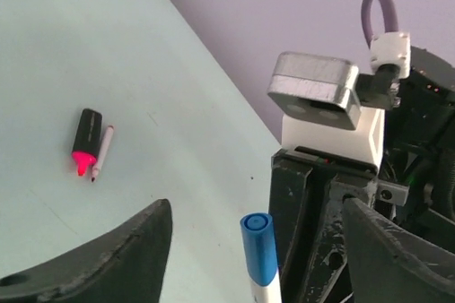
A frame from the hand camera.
> What's the sideways correction so the jaws line up with the thin white pen at pixel (109, 130) in millimetres?
189 mm to the left.
> Would moving the gripper 620 mm in its pointing direction leave it still before the thin white pen at pixel (109, 130)?
No.
